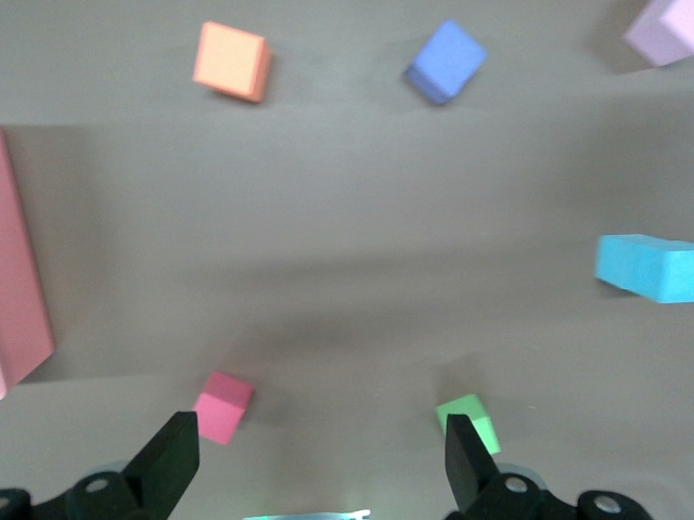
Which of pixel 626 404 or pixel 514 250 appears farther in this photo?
pixel 626 404

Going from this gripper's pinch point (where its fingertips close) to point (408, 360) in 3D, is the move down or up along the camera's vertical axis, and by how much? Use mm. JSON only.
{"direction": "down", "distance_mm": 75}

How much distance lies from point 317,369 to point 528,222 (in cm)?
35.6

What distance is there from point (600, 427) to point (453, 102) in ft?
1.766

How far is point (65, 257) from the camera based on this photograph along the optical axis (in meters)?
0.546

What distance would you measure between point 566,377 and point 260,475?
0.485m

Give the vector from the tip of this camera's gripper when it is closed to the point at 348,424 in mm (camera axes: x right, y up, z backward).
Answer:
(8, -175, -460)

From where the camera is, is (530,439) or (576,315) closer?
(576,315)

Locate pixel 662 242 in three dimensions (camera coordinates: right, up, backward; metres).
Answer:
(0.382, 0.028, -0.510)

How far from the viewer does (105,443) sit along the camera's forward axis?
0.613m

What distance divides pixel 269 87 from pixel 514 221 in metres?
0.359

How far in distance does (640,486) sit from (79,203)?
936 millimetres

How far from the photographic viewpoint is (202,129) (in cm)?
51.6

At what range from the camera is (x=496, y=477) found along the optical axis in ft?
0.372

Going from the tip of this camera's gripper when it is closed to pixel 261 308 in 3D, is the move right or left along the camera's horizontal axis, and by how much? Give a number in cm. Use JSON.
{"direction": "left", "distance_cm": 11.1}

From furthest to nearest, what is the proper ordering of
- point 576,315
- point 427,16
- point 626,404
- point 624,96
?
point 626,404, point 576,315, point 624,96, point 427,16

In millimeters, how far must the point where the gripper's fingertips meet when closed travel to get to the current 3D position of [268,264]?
413

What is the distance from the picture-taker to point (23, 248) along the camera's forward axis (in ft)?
1.728

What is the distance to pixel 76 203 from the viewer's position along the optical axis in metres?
0.530

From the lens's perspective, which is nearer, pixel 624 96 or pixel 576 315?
pixel 624 96

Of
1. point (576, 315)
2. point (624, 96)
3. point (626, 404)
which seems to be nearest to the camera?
point (624, 96)

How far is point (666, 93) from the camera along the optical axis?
53.3 centimetres

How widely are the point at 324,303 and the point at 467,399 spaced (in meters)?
0.254

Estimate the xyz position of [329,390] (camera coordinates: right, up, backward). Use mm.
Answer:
(-31, -183, -609)

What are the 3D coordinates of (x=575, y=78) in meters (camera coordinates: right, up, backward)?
(0.282, 0.234, -0.523)

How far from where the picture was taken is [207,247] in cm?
55.1

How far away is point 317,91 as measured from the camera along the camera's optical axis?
0.511 meters
